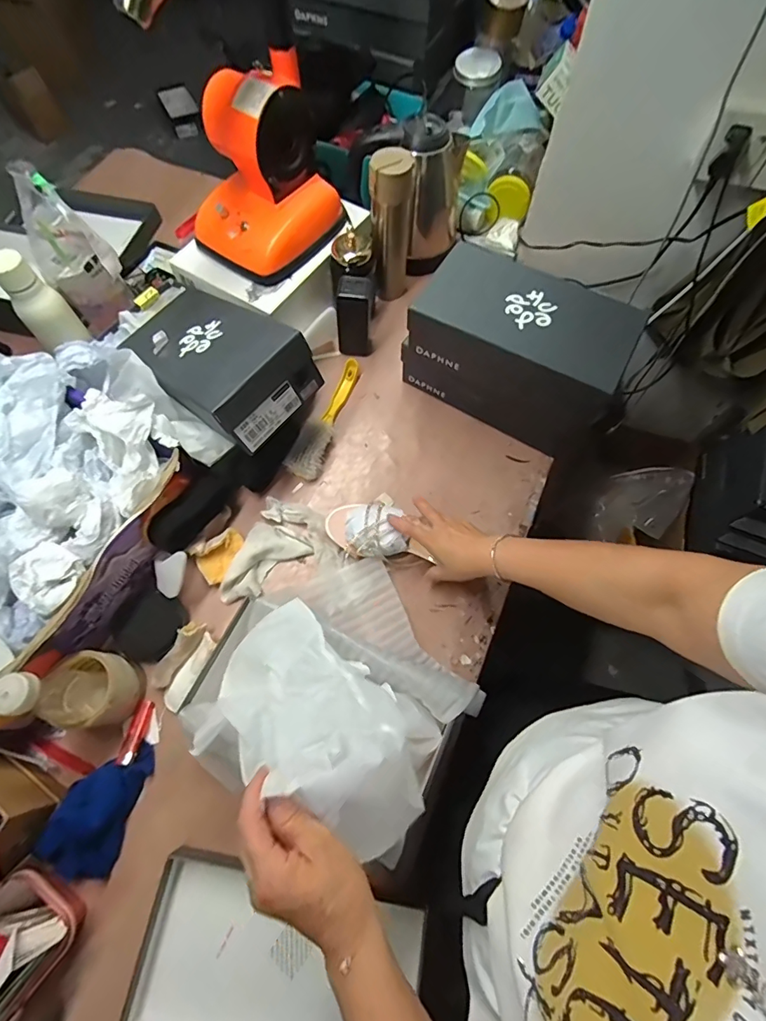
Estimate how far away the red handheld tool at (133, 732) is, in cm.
58.9
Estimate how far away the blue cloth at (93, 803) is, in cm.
54.4
